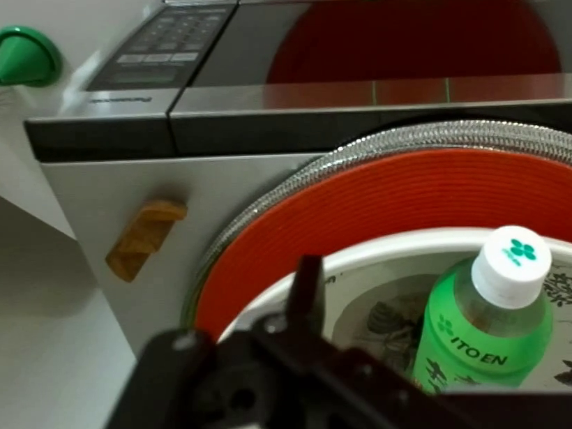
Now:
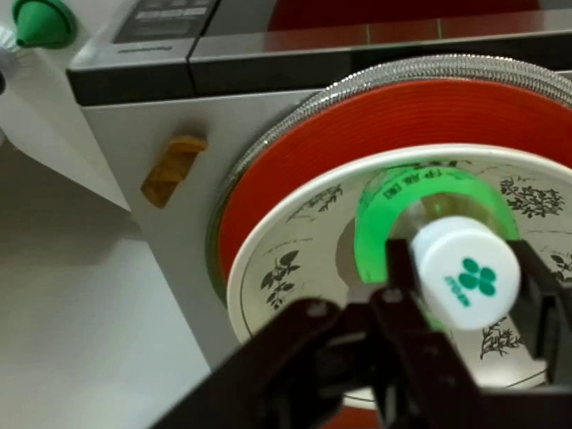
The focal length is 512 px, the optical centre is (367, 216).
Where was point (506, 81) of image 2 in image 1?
[541, 152]
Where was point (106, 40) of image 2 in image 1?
[78, 86]
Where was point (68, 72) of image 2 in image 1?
[26, 123]
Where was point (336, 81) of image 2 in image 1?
[341, 146]
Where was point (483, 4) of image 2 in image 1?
[511, 63]
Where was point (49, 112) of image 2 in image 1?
[27, 153]
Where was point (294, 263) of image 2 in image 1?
hidden
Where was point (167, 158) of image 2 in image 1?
[137, 227]
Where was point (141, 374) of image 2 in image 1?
out of view
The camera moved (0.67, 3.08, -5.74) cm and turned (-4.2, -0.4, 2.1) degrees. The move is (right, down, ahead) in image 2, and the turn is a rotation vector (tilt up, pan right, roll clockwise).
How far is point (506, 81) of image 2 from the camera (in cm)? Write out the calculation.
Same point in image 1: (541, 152)
Lens distortion: small
Corrected for the turn = (541, 152) rotated by (4.2, 0.4, -2.1) degrees = (544, 107)
Disparity in x = 544 − 506 = 38 px
Pixels from centre = 544 − 367 = 177 px
Depth = (focal length × move right − pixels from centre × move ahead) / disparity = (512 × 0.67 − 177 × (-5.74)) / 38 = (343.04 − (-1015.98)) / 38 = 1359.02 / 38 = 35.8 cm
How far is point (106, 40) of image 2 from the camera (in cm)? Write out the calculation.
Same point in image 1: (78, 86)
Lens distortion: small
Corrected for the turn = (78, 86) rotated by (4.2, 0.4, -2.1) degrees = (71, 57)
Disparity in x = 71 − 106 = -35 px
Pixels from centre = 71 − 367 = -296 px
Depth = (focal length × move right − pixels from centre × move ahead) / disparity = (512 × 0.67 − (-296) × (-5.74)) / (-35) = (343.04 − 1699.04) / (-35) = -1356 / (-35) = 38.7 cm
